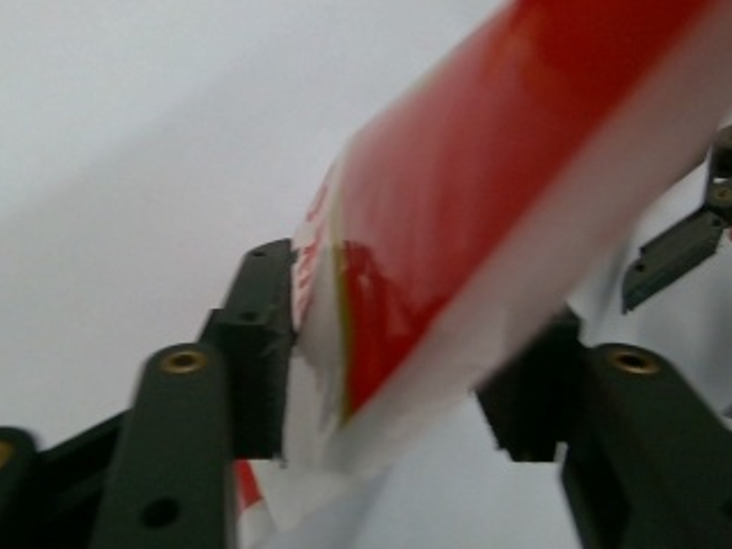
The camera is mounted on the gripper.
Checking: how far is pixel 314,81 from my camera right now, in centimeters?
29.7 cm

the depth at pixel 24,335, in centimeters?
17.6 cm

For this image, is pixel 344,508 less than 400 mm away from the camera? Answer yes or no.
yes

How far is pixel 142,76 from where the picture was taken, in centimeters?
25.8 cm

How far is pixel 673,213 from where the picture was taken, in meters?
0.333 m

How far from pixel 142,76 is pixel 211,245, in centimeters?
11.3 cm

